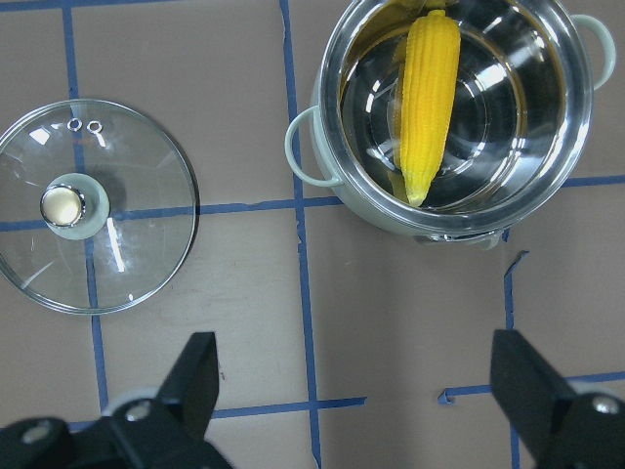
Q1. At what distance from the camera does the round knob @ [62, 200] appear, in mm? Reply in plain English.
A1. From the lens, the round knob @ [62, 200] is about 444 mm away.

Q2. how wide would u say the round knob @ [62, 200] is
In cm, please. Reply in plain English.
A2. The real width of the round knob @ [62, 200] is roughly 4 cm.

